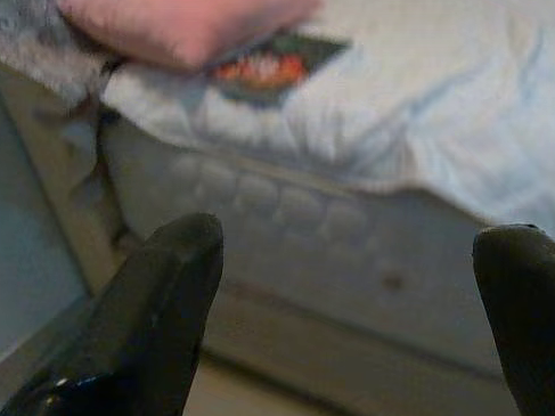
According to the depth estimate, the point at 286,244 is 64.7 centimetres from the camera.
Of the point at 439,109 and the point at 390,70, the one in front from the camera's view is the point at 439,109.
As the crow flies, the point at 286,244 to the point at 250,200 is 8.0 centimetres.
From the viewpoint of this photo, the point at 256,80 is 62.0 centimetres away.
